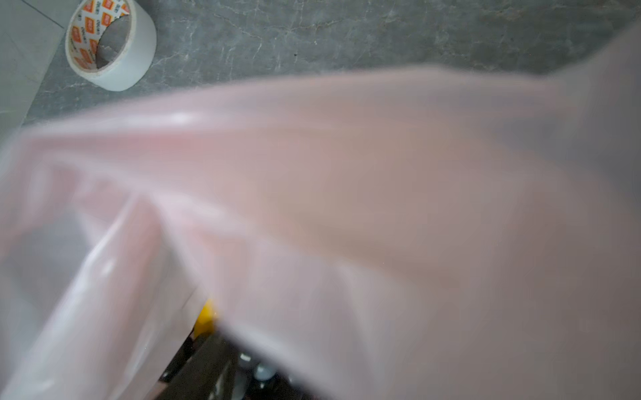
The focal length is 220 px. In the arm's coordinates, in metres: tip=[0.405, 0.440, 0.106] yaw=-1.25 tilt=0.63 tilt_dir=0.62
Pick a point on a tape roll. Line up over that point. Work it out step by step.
Tape roll: pixel (117, 77)
Where the gripper would land: (327, 280)
Offset right in the picture: about -0.209 m
Offset up in the picture: about 0.185 m
Picture right, in the arm's axes = (cos(yaw), sin(yaw)) = (cos(-1.25), sin(-1.25)) = (0.315, -0.949)
Picture up, in the arm's axes = (-sin(yaw), cos(yaw)) = (0.949, 0.315)
Move = offset right * picture right + offset up * picture up = -0.209 * (0.315, -0.949) + 0.185 * (0.949, 0.315) = (0.110, 0.257) m
New position = tip + move = (0.405, 0.440) + (0.110, 0.257) = (0.515, 0.697) m
Length of the move = sqrt(0.110^2 + 0.257^2) = 0.280 m
Lined up before the move (within 0.02 m)? 0.280 >= 0.02, so no
